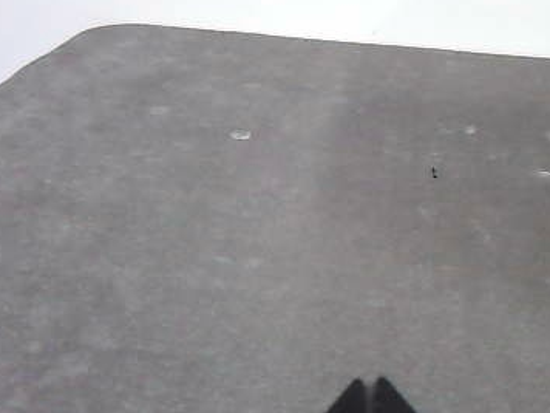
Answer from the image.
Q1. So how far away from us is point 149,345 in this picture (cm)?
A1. About 33cm.

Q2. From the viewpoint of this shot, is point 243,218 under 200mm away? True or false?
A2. false

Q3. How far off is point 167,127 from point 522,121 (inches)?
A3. Around 11in.

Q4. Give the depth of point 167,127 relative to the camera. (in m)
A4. 0.54m from the camera.

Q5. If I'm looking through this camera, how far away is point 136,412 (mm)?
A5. I'd say 292mm.

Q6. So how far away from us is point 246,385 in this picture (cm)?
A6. About 30cm.

